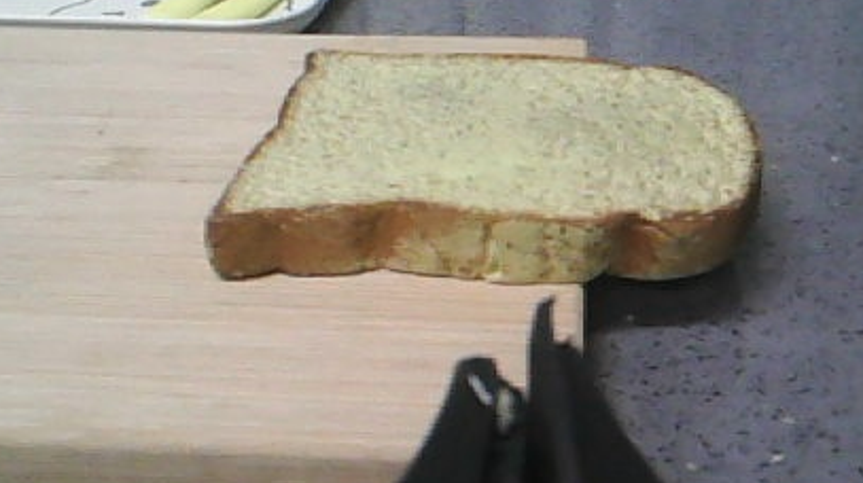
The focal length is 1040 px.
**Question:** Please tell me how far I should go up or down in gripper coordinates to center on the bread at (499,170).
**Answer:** 33 mm down.

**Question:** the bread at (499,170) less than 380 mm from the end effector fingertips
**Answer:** Yes.

